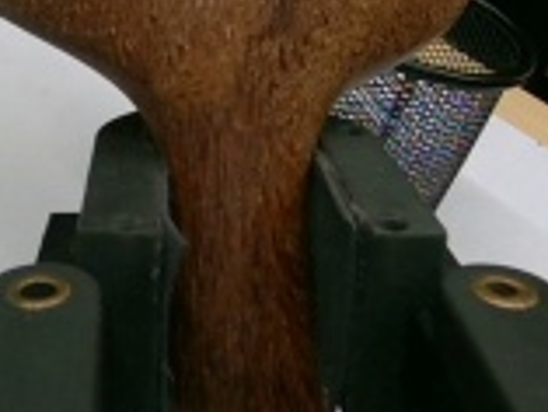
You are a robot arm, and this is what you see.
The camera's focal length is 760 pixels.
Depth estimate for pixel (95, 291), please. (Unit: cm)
6.9

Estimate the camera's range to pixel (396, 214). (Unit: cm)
7.9

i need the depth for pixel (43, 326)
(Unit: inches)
2.5

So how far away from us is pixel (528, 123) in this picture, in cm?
49.3

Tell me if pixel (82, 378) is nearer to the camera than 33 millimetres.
no

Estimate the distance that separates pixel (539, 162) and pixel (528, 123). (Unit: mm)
75

